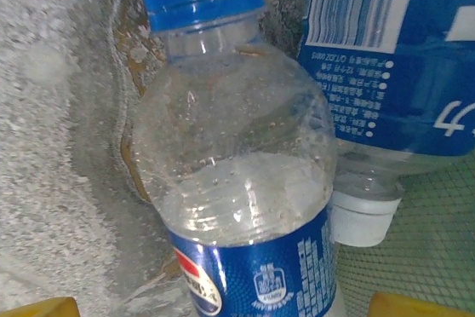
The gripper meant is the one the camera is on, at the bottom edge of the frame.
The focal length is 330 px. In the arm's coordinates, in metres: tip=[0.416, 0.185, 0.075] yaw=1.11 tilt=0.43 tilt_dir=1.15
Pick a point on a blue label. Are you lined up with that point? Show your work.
Blue label: at (264, 291)
Going straight down, the gripper lands at: (213, 293)
Gap right in the picture ≈ 0.013 m
Gap up in the picture ≈ 0.003 m
Picture right, in the arm's axes = (cos(yaw), sin(yaw)) = (cos(1.11), sin(1.11)) = (0.445, 0.896)
Picture up, in the arm's axes = (-sin(yaw), cos(yaw)) = (-0.896, 0.445)
Move = gap right · picture right + gap up · picture up = 0.013 · (0.445, 0.896) + 0.003 · (-0.896, 0.445) = (0.003, 0.013) m
New position = tip + move = (0.416, 0.185) + (0.003, 0.013) = (0.419, 0.198) m
Distance to move = √(0.003² + 0.013²) = 0.013 m
Lined up (within 0.02 m)? 0.013 < 0.02, so yes
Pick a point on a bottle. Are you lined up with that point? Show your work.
Bottle: at (233, 150)
Going straight down, the gripper lands at: (213, 293)
Gap right in the picture ≈ 0.007 m
Gap up in the picture ≈ 0.045 m
Picture right, in the arm's axes = (cos(yaw), sin(yaw)) = (cos(1.11), sin(1.11)) = (0.445, 0.896)
Picture up, in the arm's axes = (-sin(yaw), cos(yaw)) = (-0.896, 0.445)
Move = gap right · picture right + gap up · picture up = 0.007 · (0.445, 0.896) + 0.045 · (-0.896, 0.445) = (-0.037, 0.026) m
New position = tip + move = (0.416, 0.185) + (-0.037, 0.026) = (0.379, 0.211) m
Distance to move = √((-0.037)² + 0.026²) = 0.045 m
Lined up (within 0.02 m)? 0.045 ≥ 0.02, so no
